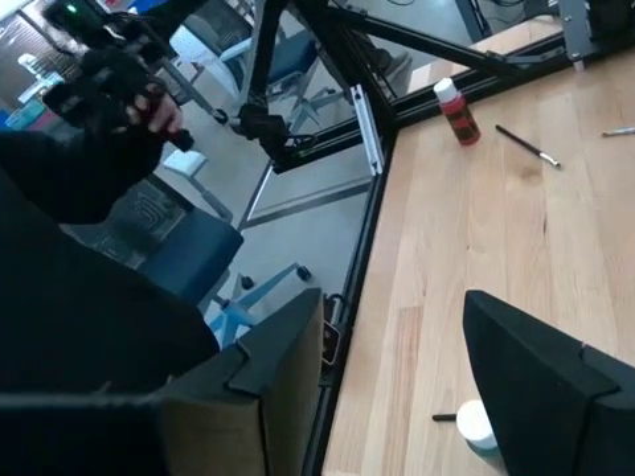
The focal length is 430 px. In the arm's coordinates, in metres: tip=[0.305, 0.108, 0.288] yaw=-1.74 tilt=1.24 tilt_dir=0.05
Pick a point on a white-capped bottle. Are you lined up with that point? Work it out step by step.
White-capped bottle: pixel (478, 433)
Going straight down, the gripper lands: below the image
Error right in the image ~ -0.049 m
Error up in the image ~ 0.048 m
Image right, in the arm's axes = (cos(yaw), sin(yaw)) = (cos(-1.74), sin(-1.74)) = (-0.168, -0.986)
Image up, in the arm's axes = (-sin(yaw), cos(yaw)) = (0.986, -0.168)
Move = error right * image right + error up * image up = -0.049 * (-0.168, -0.986) + 0.048 * (0.986, -0.168) = (0.056, 0.040) m
Target = tip + move = (0.305, 0.108) + (0.056, 0.040) = (0.361, 0.148) m
Length of the move = sqrt(0.056**2 + 0.040**2) = 0.069 m
Lined up (within 0.02 m)? 0.069 >= 0.02, so no
